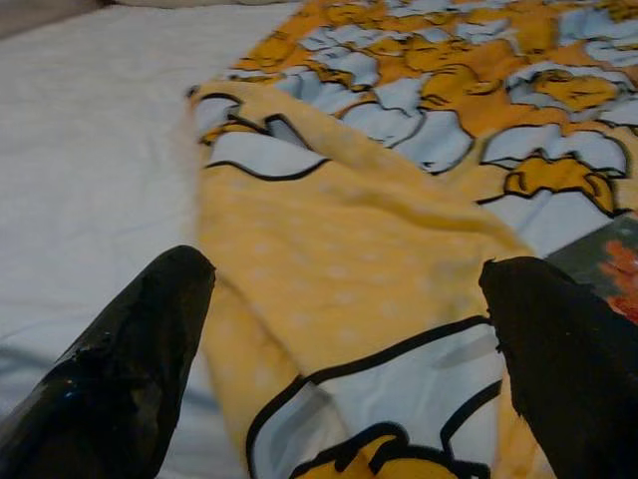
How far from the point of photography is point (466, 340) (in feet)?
0.759

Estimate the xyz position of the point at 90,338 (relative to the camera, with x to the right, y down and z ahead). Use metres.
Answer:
(-0.036, 0.016, 0.063)

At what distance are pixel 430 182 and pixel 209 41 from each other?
71.7cm

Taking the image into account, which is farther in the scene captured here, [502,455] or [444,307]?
[444,307]

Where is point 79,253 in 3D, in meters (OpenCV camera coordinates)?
(-0.219, 0.016, 0.369)

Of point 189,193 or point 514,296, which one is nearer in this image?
point 514,296

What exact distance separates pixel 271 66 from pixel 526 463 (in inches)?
25.78

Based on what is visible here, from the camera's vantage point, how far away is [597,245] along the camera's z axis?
1.012 ft

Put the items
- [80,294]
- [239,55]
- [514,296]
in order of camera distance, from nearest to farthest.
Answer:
[514,296], [80,294], [239,55]

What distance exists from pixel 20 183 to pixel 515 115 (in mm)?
594

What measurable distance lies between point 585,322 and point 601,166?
398 mm

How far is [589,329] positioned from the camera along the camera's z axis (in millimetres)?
66

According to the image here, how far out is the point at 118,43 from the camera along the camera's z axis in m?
0.904

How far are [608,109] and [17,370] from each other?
0.653 metres

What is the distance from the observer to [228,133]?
38.7 cm

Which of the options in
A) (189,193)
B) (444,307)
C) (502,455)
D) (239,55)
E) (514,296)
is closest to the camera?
(514,296)

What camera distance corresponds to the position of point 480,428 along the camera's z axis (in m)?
0.202

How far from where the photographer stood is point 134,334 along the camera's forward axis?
65 millimetres

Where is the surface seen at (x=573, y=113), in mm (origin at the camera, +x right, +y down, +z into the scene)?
(308, -149, 486)

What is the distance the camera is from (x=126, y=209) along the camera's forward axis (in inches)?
16.31

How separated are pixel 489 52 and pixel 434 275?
53.3 centimetres

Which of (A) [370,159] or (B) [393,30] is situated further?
(B) [393,30]

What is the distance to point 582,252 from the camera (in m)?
0.305
